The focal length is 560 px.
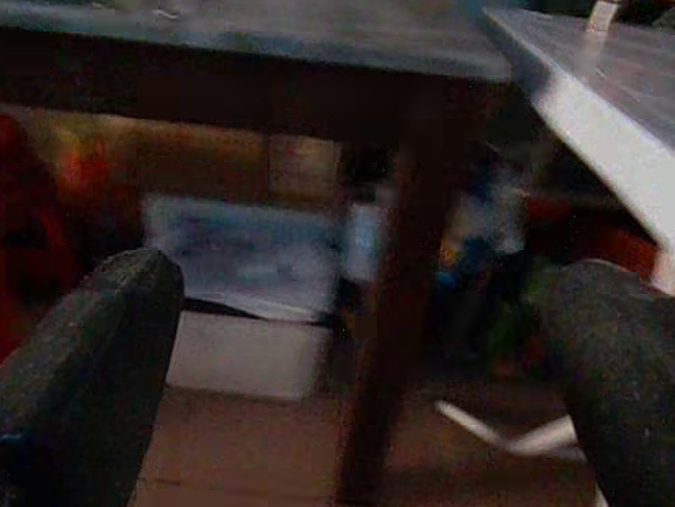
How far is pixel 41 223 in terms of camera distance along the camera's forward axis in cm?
91.4

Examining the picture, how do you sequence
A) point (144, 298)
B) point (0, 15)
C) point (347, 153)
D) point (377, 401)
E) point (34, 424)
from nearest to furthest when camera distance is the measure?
1. point (34, 424)
2. point (144, 298)
3. point (0, 15)
4. point (377, 401)
5. point (347, 153)

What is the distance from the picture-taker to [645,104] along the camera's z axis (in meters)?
0.378

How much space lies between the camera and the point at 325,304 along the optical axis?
885 mm

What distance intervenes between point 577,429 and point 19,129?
962mm

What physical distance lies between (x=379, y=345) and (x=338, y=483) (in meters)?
0.307

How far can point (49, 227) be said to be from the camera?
0.927 m

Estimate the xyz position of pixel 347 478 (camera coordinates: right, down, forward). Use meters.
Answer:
(0.015, 0.342, 0.823)

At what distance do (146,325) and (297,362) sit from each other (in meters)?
0.895

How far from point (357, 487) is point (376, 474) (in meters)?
0.044

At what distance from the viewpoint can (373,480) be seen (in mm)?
826

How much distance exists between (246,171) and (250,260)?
0.599ft

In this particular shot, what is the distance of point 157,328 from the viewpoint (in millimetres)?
85

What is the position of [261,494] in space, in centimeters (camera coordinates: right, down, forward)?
(-12.3, 39.0, 87.3)

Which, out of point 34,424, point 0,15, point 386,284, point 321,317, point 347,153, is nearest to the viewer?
point 34,424

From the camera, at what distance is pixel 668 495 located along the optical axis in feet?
0.222

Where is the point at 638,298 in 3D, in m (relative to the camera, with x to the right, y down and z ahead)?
(0.044, 0.007, 0.081)

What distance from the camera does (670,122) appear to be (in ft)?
1.129

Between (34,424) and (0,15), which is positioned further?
(0,15)

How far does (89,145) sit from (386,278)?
701mm

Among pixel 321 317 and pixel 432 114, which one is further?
pixel 321 317

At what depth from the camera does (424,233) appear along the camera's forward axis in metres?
0.561

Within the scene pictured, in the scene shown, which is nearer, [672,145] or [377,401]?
[672,145]
